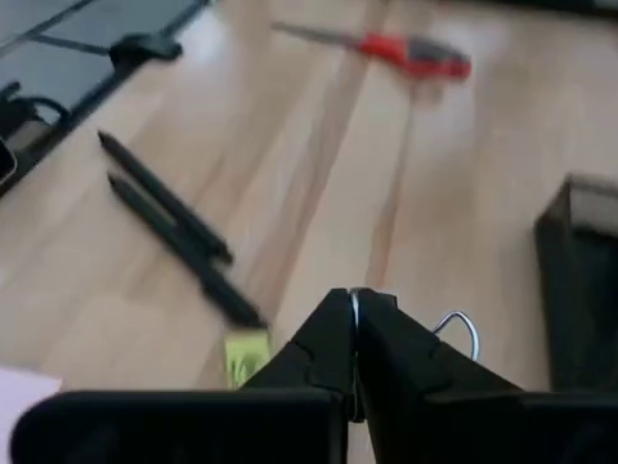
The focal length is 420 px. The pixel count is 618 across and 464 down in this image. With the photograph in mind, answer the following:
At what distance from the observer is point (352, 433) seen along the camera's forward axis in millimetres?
174

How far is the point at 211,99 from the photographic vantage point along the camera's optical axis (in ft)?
1.073

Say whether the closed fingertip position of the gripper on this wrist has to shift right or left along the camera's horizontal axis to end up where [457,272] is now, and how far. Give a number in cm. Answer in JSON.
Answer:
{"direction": "right", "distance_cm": 7.2}

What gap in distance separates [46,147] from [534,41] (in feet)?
1.479

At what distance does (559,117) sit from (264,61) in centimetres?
25.1

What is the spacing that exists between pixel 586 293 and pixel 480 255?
56mm

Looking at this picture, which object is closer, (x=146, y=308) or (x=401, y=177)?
(x=146, y=308)

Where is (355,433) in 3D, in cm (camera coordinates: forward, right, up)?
(17.4, 2.0, -8.5)

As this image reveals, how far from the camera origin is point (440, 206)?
26.3 centimetres

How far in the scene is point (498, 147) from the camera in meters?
0.304

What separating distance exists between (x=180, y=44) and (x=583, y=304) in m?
0.363

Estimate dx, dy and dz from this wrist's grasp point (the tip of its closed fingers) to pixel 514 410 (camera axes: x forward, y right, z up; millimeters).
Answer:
(-74, 7, 4)

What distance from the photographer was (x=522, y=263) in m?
0.237

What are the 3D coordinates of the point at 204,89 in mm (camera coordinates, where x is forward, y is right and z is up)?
(336, -85, 115)

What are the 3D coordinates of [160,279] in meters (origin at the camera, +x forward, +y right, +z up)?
(0.219, -0.078, -0.025)

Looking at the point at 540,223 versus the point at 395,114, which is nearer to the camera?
the point at 540,223

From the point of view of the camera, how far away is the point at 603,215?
235 mm

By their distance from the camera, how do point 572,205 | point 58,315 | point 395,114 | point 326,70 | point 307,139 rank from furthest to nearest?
point 326,70, point 395,114, point 307,139, point 572,205, point 58,315

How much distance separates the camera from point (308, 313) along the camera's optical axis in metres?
0.210

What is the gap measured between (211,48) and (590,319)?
0.357m

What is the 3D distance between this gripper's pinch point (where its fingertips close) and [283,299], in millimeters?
109

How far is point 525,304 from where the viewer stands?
219 mm

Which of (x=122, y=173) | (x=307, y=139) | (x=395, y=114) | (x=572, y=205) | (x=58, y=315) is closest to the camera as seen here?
(x=58, y=315)

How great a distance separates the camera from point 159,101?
32.2 centimetres

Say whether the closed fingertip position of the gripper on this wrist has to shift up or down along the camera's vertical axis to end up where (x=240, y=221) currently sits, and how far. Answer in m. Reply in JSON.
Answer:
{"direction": "up", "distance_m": 0.025}

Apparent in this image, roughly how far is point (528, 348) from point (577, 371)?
0.024 metres

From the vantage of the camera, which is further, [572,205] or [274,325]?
[572,205]
